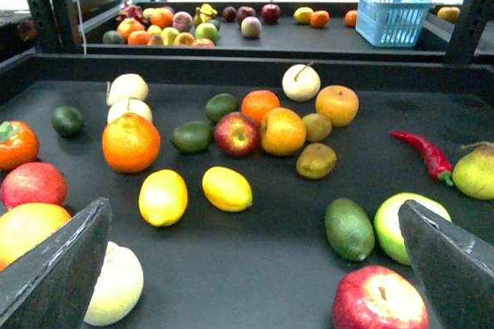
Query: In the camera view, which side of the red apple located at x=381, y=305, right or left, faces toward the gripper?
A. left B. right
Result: A. left
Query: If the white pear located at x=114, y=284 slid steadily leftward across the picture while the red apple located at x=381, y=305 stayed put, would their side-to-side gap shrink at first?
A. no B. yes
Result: A. no
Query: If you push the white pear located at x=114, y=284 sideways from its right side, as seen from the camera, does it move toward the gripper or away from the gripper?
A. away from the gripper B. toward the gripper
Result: A. away from the gripper
